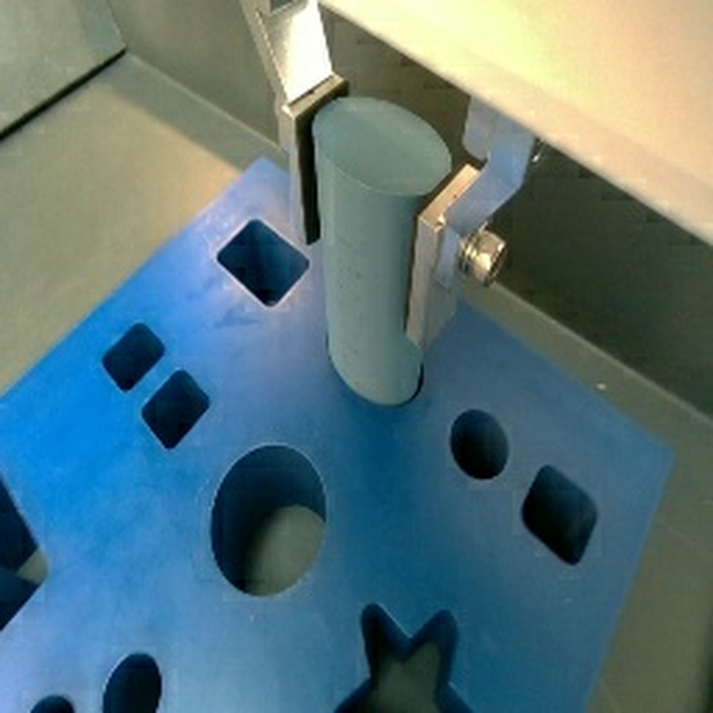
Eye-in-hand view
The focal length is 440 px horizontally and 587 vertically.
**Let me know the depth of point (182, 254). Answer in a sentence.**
Point (182, 254) sits 8.9 in from the camera.

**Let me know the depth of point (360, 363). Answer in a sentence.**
Point (360, 363) sits 6.3 in from the camera.

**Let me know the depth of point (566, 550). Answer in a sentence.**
Point (566, 550) sits 7.1 in from the camera.

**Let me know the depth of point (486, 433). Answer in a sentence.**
Point (486, 433) sits 7.2 in from the camera.

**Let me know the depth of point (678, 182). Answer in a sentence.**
Point (678, 182) sits 2.5 in from the camera.

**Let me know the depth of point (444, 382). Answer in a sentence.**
Point (444, 382) sits 7.3 in from the camera.

